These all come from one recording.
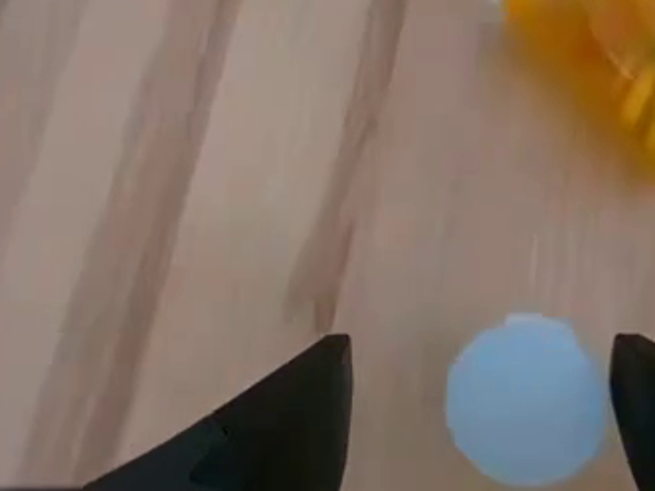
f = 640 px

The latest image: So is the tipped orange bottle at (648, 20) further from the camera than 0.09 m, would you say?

Yes.

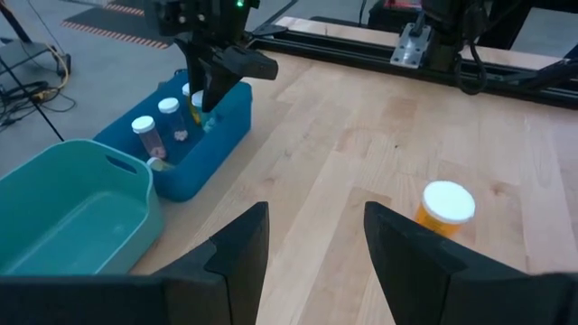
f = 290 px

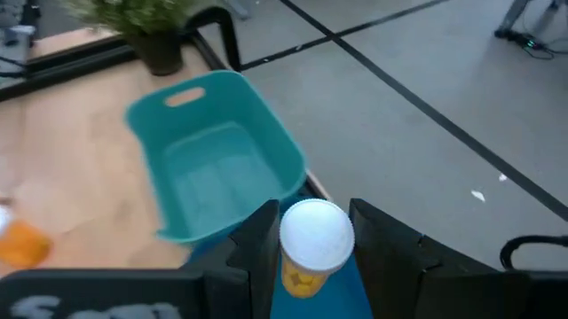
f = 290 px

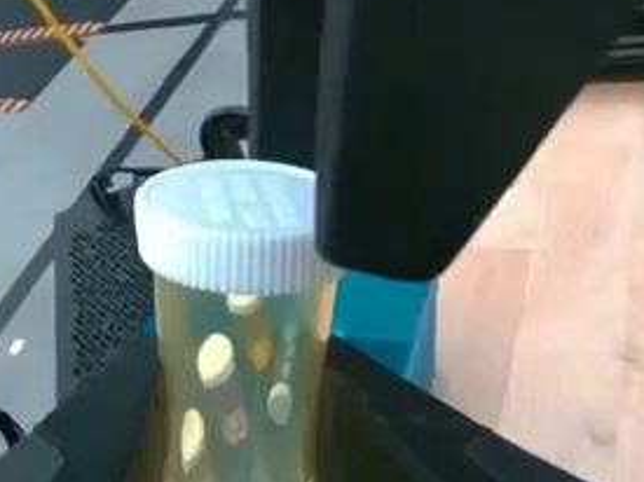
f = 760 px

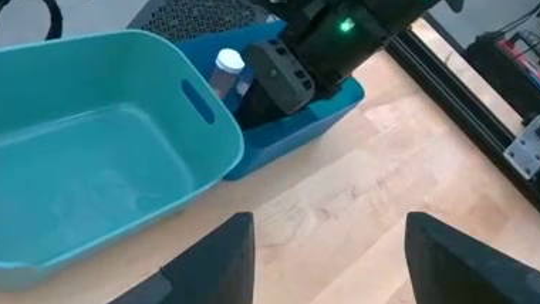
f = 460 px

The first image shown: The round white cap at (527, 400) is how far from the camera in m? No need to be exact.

0.10 m, roughly.

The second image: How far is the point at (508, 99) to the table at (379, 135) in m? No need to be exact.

Best guess: 0.24 m.

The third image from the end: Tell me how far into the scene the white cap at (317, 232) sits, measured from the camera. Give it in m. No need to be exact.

I'd estimate 0.10 m.

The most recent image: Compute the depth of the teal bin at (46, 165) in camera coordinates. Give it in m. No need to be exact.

Looks like 0.36 m.

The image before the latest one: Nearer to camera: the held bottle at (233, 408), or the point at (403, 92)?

The point at (403, 92) is nearer the lens.

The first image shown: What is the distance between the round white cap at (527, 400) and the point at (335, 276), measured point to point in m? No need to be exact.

About 0.08 m apart.

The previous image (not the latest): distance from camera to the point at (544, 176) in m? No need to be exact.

About 0.48 m.

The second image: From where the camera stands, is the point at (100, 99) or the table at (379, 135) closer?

The table at (379, 135) is nearer the lens.

